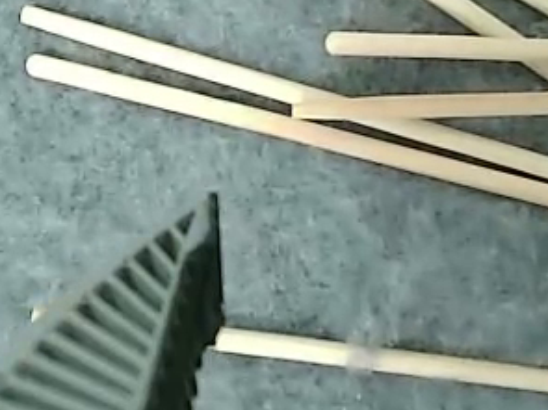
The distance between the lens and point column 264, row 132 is 0.19 meters.
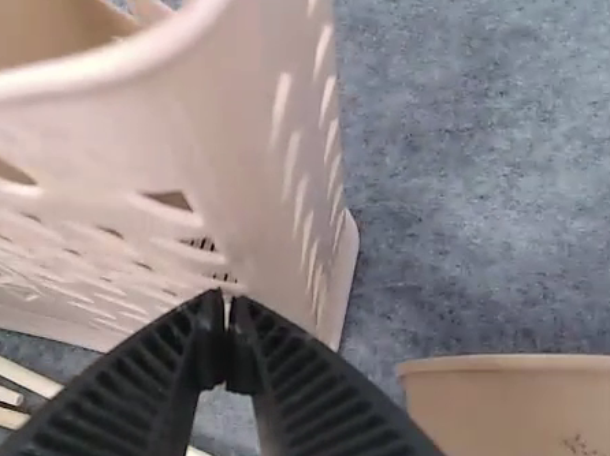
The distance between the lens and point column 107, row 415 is 0.09 meters.
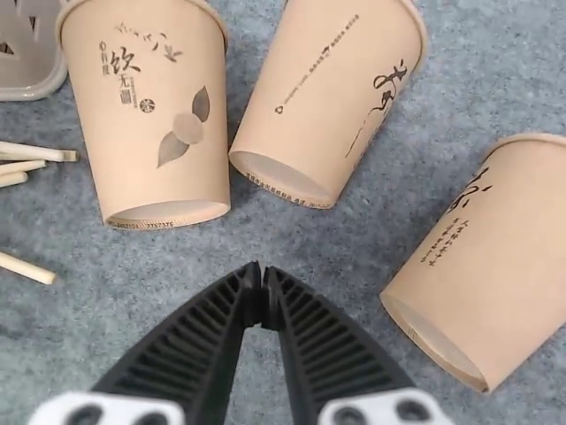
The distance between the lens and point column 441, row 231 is 0.16 meters.
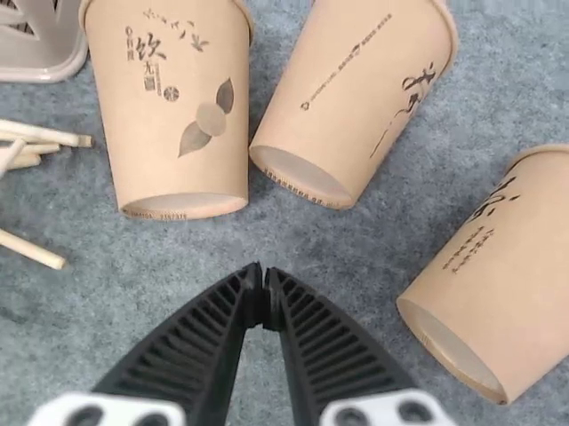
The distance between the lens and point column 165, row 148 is 0.14 meters.
